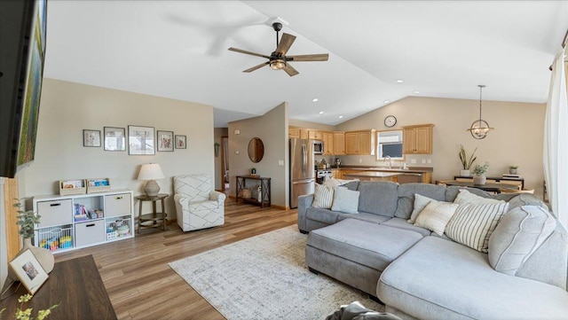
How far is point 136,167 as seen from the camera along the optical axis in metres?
4.39

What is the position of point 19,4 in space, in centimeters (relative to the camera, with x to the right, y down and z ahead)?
(-47, -27, 43)

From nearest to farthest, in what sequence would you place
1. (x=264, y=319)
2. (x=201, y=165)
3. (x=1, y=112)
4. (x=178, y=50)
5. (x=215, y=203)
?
1. (x=1, y=112)
2. (x=264, y=319)
3. (x=178, y=50)
4. (x=215, y=203)
5. (x=201, y=165)

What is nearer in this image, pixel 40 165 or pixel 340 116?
pixel 40 165

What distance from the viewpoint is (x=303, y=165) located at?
629 centimetres

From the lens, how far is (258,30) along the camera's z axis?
324 cm

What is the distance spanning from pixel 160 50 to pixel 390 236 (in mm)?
3681

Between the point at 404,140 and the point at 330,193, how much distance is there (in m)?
4.48

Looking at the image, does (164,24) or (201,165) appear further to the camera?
(201,165)

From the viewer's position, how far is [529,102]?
214 inches

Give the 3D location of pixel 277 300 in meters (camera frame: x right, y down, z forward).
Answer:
(-0.06, 1.32, 2.31)

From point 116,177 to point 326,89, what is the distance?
4.46m

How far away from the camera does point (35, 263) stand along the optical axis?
4.50 feet

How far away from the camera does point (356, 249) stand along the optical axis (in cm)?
240

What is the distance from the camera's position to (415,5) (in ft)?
6.86

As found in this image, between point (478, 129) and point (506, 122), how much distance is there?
1220mm

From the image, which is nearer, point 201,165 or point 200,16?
point 200,16

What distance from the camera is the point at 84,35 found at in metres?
2.84

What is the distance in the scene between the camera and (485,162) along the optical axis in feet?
19.9

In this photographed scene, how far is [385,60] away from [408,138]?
396 cm

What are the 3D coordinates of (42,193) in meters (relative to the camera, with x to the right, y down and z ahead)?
(-3.51, 0.49, 3.57)

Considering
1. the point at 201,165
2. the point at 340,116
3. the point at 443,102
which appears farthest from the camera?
the point at 340,116

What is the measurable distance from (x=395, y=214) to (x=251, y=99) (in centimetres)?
370
